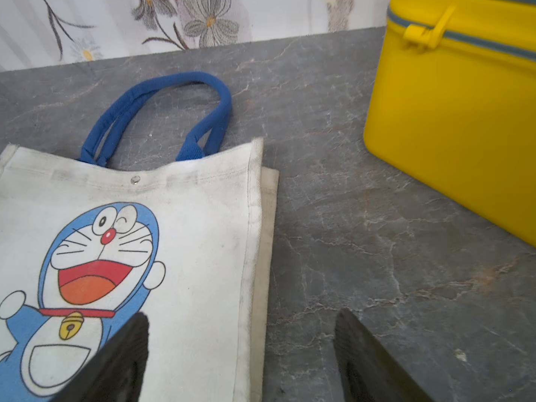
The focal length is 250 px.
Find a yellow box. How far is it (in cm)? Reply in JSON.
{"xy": [479, 119], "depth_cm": 16.5}
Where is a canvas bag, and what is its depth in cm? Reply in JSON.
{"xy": [187, 214], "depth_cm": 25.1}
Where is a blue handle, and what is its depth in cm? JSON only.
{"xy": [115, 119], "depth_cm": 37.3}
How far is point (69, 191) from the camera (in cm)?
29.8
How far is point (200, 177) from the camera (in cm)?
26.8
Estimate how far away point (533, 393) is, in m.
0.15
